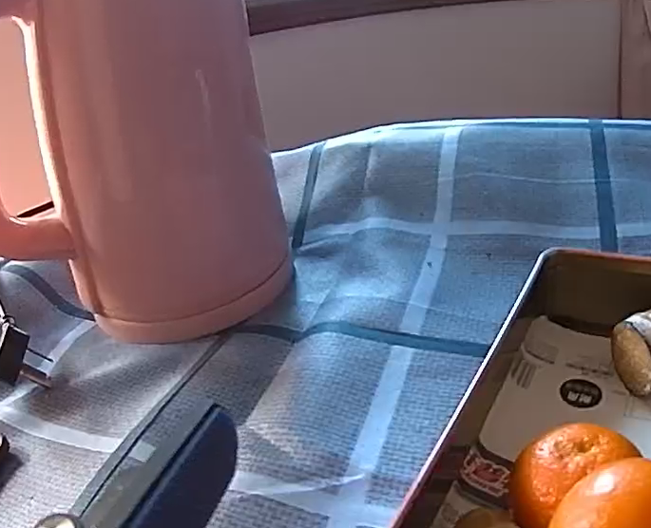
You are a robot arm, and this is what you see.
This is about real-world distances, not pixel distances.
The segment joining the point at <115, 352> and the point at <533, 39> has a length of 69.4 inches.
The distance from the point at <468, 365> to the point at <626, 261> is 3.5 inches.
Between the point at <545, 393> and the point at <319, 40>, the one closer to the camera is the point at <545, 393>.
